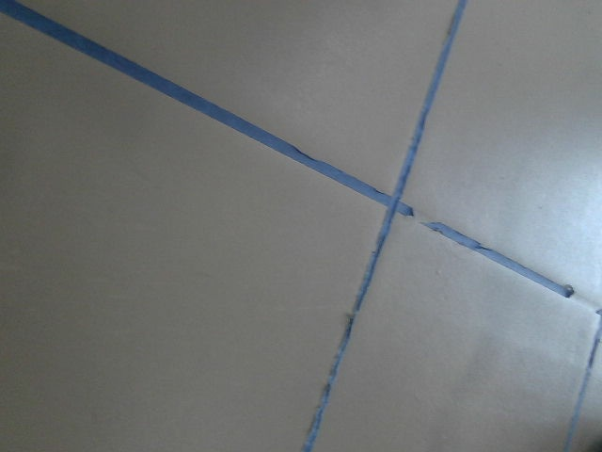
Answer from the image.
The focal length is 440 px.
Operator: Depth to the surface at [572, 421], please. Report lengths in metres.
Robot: 0.563 metres
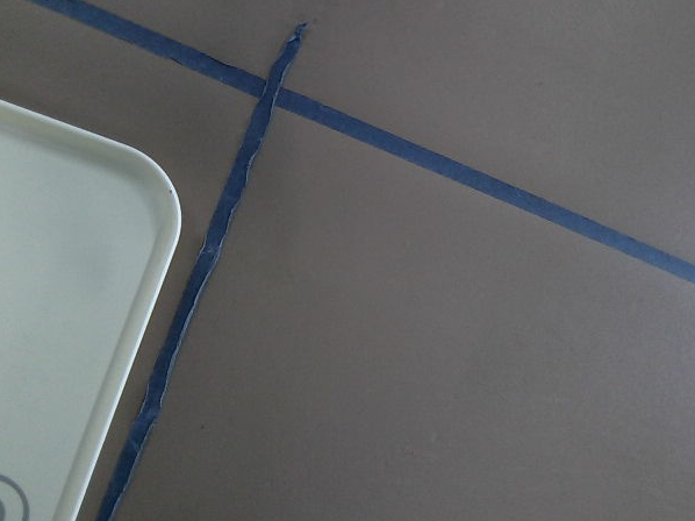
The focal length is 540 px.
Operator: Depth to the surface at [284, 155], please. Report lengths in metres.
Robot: 0.269 metres
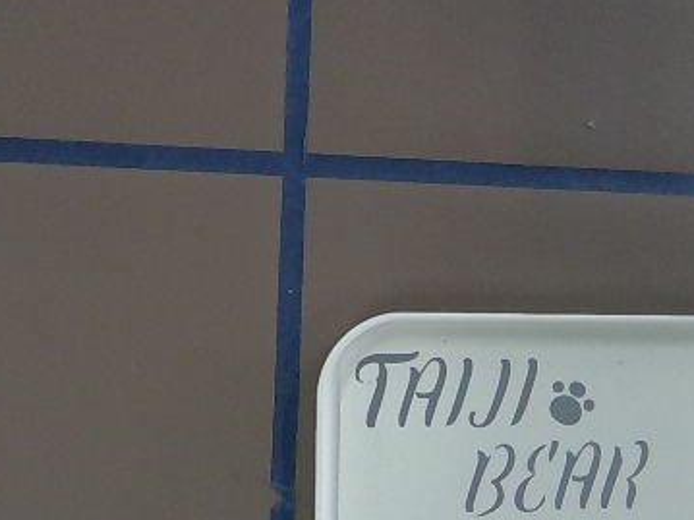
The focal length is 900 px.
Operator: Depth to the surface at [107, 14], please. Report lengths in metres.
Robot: 0.359 metres
